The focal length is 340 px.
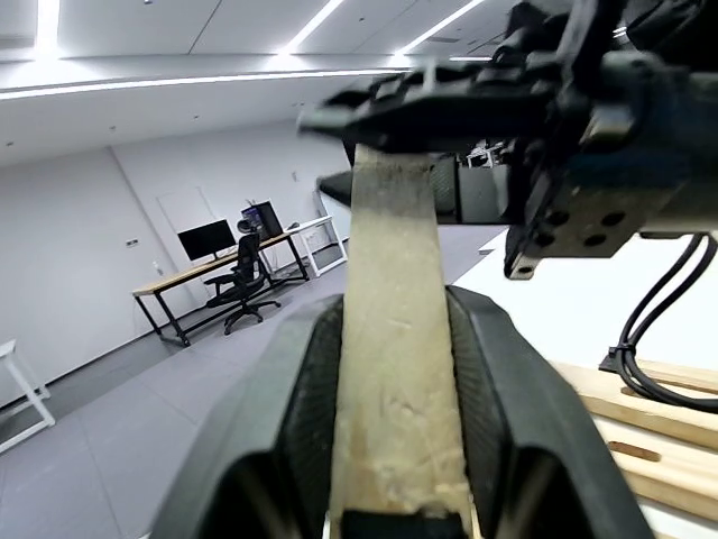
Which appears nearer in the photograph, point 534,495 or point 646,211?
point 534,495

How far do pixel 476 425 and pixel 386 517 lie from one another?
2.5 centimetres

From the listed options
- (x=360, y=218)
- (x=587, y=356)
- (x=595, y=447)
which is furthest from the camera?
(x=587, y=356)

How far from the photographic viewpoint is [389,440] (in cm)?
7.1

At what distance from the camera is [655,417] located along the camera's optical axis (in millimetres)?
248

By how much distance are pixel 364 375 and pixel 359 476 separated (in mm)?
20

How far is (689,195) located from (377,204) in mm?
107

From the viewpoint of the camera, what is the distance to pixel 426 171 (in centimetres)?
11.6

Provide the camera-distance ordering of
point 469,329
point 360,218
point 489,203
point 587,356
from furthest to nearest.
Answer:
point 587,356
point 489,203
point 360,218
point 469,329

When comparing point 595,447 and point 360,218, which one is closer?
point 595,447

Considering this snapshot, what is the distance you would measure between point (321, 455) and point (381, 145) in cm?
10.1

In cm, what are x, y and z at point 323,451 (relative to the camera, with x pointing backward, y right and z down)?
(-6.6, -0.9, 3.2)

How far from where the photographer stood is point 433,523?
0.063 m

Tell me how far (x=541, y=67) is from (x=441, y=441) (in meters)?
0.128

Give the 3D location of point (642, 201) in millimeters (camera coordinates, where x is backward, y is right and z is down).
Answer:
(-113, 90, -28)

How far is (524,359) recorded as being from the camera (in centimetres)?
6.1

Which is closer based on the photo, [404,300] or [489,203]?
[404,300]

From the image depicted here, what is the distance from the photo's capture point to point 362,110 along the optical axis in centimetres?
11.8

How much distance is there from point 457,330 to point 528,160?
0.087 meters

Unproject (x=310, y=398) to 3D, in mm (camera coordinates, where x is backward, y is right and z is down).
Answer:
(-62, -11, 20)

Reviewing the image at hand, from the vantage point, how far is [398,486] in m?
0.067

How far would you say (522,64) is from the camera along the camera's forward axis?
0.125 metres

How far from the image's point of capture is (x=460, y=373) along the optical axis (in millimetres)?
74
